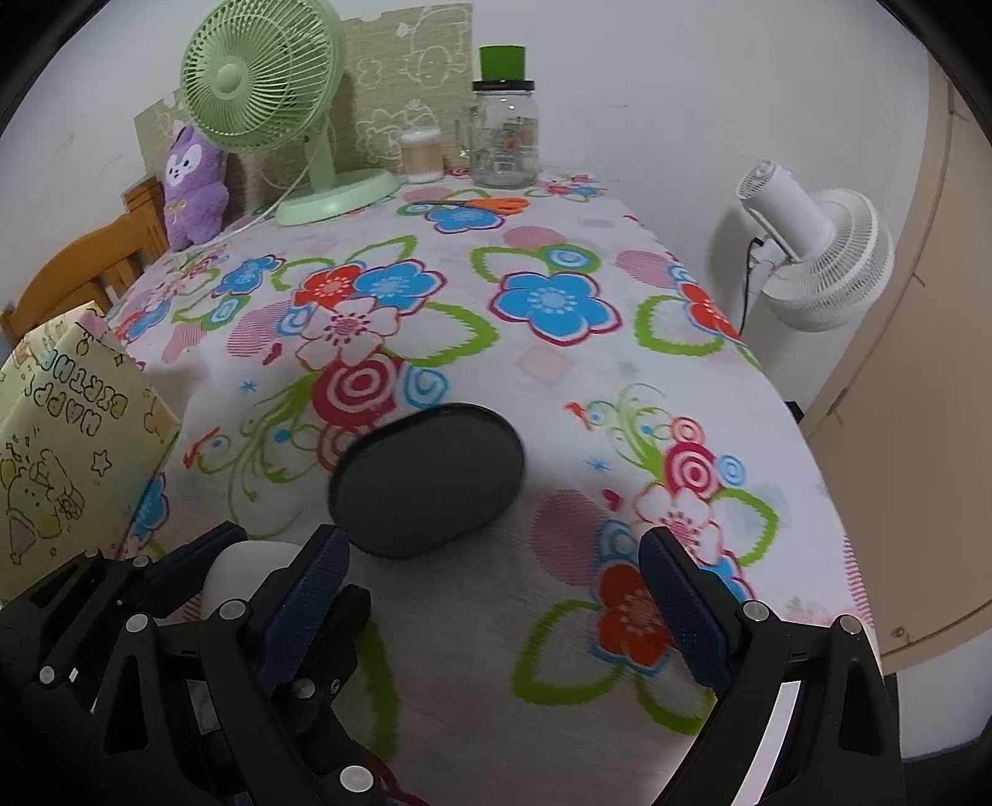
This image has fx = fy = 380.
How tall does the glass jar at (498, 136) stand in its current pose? 116 mm
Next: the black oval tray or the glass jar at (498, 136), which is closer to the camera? The black oval tray
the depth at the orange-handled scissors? 345 mm
